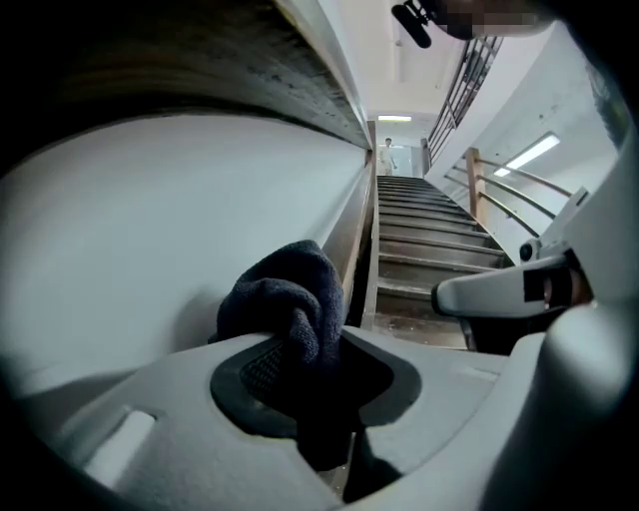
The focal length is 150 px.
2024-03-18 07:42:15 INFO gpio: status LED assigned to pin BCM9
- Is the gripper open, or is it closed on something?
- closed on something
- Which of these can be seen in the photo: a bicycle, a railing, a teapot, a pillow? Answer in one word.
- railing
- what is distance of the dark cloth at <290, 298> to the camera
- 0.10 m
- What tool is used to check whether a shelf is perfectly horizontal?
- a spirit level
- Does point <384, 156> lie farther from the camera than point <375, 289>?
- Yes
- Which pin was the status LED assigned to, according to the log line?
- BCM9
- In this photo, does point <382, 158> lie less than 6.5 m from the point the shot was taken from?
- Yes
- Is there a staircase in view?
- yes
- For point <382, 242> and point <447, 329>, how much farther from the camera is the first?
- 0.57 m
